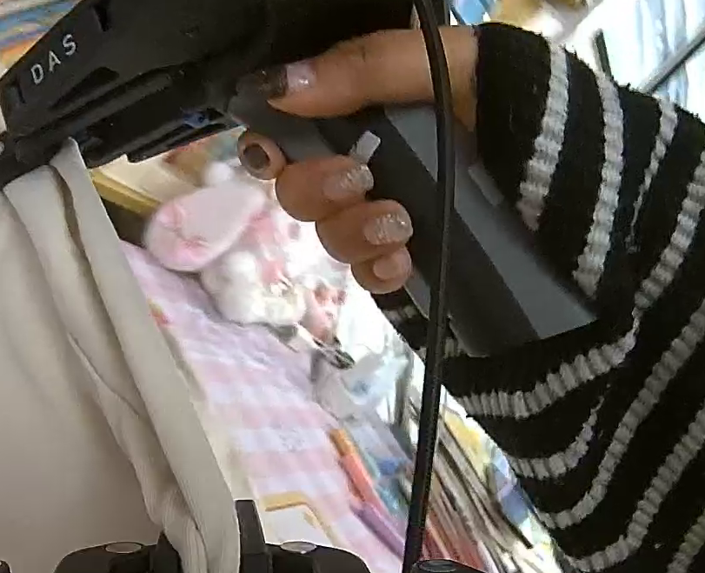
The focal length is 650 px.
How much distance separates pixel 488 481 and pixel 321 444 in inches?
8.70

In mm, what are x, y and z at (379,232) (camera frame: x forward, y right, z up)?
(184, 8, 15)

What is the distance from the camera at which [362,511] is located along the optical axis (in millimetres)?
612

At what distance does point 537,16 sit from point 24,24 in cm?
67.2

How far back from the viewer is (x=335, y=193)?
0.608 feet

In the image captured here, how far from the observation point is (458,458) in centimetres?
75.7

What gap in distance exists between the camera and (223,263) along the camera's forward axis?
0.681 meters

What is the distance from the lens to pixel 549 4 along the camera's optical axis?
2.789 feet

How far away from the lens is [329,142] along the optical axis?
184 mm

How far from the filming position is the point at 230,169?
27.59 inches

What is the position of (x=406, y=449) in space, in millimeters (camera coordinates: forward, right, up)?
(805, 71, -203)

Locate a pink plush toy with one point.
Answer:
[226, 248]

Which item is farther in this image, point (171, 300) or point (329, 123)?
point (171, 300)

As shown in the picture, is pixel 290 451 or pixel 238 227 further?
pixel 238 227

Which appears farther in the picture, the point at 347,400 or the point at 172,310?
the point at 347,400

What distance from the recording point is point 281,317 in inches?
29.15

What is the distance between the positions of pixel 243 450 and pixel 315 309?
1.046 ft

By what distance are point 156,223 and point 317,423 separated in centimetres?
27.4
